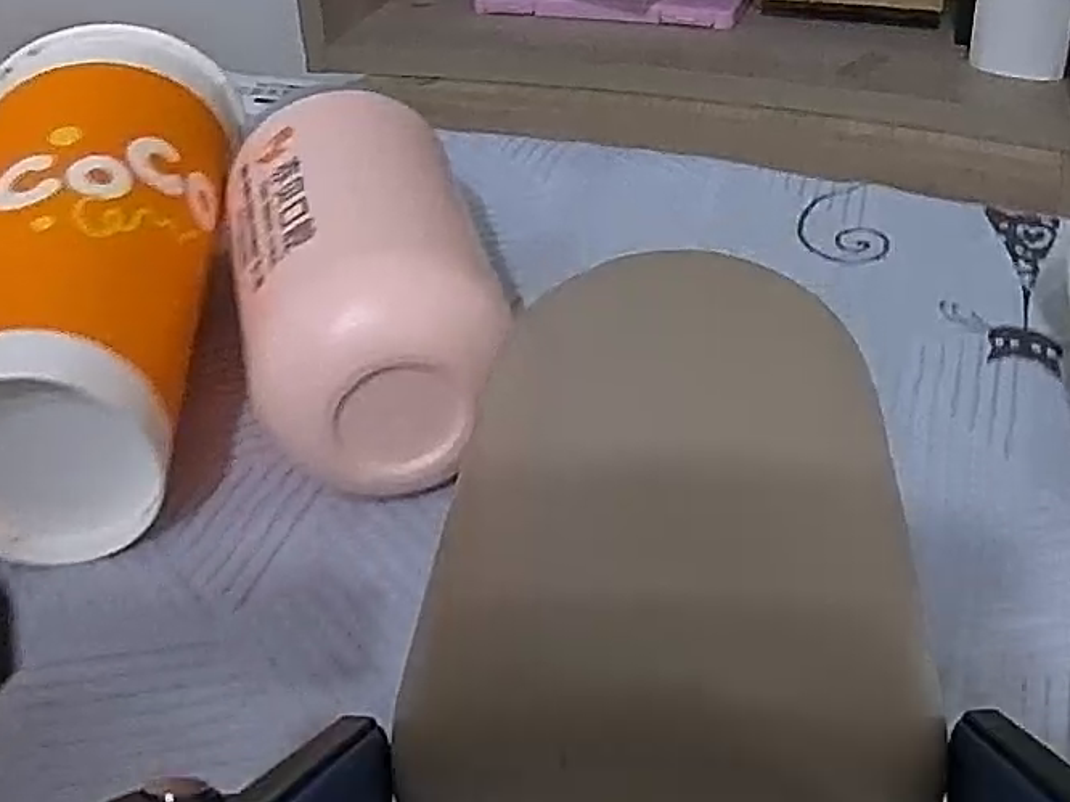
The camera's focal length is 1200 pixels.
1. Please determine how far apart the orange cup at (102,140) and the pink cup at (370,293) are. (Unit: centimetres) A rough figure will do. Reply in plain English.
distance from the orange cup at (102,140) to the pink cup at (370,293) is roughly 9 centimeters
2. Quick one: is the pink cup at (370,293) under 2.8 centimeters wide? Reply YES or NO.
NO
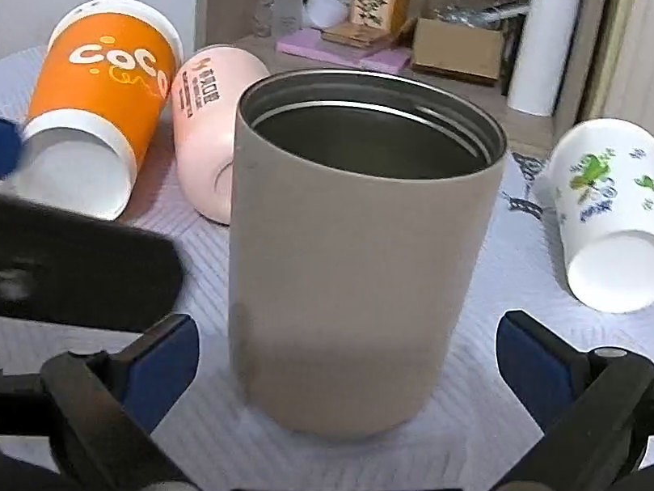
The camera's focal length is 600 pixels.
3. Please determine how far apart the orange cup at (111,60) and the brown cup at (368,180) are. (Unit: centimetres) A rough figure will do. Reply in plain English.
distance from the orange cup at (111,60) to the brown cup at (368,180) is roughly 20 centimeters
4. Quick one: is the brown cup at (368,180) under 9 centimeters wide? Reply YES or NO.
YES
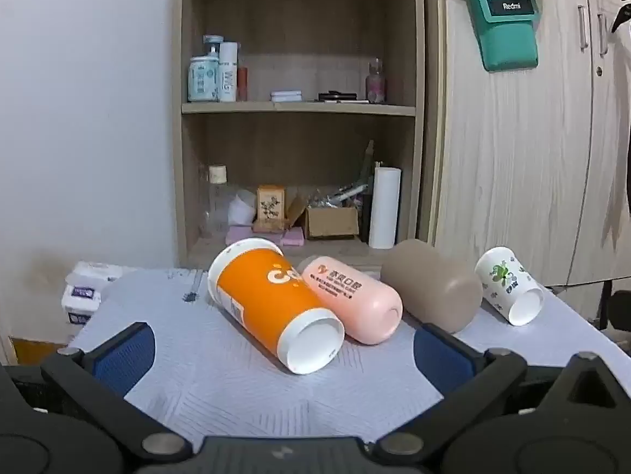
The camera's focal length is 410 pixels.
5. Please determine how far apart the beige cup at (439,289) and the orange cup at (252,280) are. (Unit: centimetres) A rough figure will do. Reply in plain English.
distance from the beige cup at (439,289) to the orange cup at (252,280) is roughly 18 centimeters
